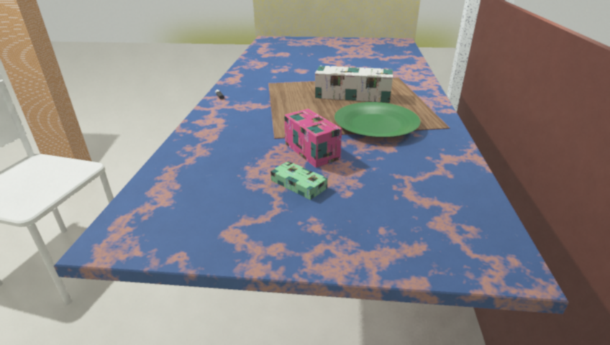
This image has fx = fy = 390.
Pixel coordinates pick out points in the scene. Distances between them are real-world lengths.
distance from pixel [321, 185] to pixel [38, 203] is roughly 1.310 metres
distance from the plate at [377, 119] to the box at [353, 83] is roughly 0.160 metres
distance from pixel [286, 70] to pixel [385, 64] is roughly 0.372 metres
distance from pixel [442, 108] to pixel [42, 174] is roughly 1.642 metres
